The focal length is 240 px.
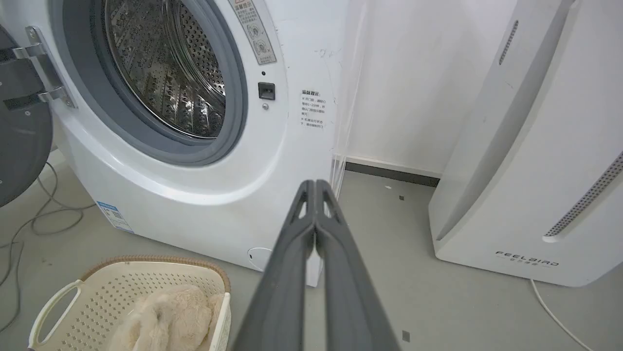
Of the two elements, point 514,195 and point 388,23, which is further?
point 388,23

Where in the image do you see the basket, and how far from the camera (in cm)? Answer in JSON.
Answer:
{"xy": [112, 293], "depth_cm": 49.5}

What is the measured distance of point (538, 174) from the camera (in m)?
0.42

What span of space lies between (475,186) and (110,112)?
759 millimetres

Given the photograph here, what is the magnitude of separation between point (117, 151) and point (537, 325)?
1.02 meters

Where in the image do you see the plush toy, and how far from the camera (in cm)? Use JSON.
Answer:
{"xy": [165, 312], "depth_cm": 35.1}

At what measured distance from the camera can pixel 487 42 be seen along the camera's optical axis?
608 mm

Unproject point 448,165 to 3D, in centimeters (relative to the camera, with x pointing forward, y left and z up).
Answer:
(66.1, -38.3, 1.9)

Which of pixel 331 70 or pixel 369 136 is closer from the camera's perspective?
pixel 331 70

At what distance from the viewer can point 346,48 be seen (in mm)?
264

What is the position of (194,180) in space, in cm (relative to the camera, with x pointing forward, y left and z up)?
(47.7, 23.0, -1.5)

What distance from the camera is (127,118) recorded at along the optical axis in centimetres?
46.6

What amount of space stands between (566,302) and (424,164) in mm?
525

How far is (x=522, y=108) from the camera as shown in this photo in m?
0.41

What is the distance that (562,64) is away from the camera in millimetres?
328

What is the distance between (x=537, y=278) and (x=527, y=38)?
1.929 feet

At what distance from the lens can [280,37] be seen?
0.26m

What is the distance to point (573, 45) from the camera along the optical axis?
12.33 inches

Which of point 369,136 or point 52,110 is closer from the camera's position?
point 52,110
